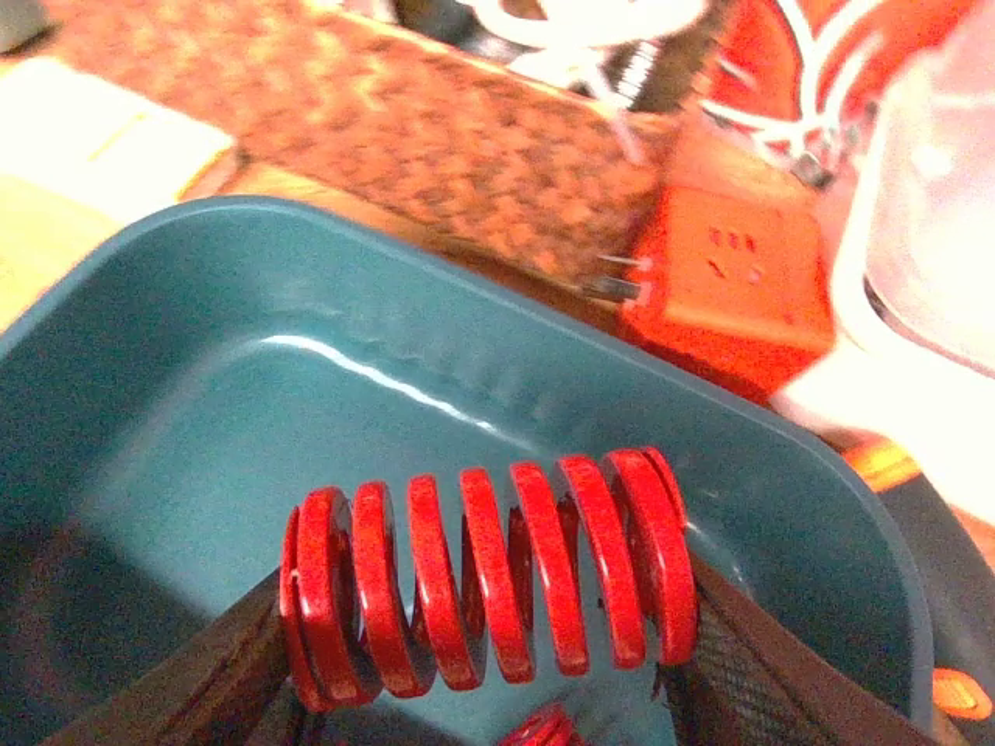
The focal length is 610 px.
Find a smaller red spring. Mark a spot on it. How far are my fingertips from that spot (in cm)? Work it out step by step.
Where the fingertips would meet: pixel (498, 578), depth: about 9.6 cm
Smaller red spring: pixel (339, 558), depth: about 7.8 cm
Forward = object depth - fingertip depth = 7.8 - 9.6 = -1.8 cm
Right of the fingertips: about -2.1 cm
Down from the fingertips: about -0.9 cm
Total distance = sqrt(forward^2 + right^2 + down^2) = sqrt((-1.8)^2 + (-2.1)^2 + (-0.9)^2) = 2.9 cm
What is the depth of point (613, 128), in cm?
18.4
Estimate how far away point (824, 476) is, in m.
0.170
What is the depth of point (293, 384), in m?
0.221
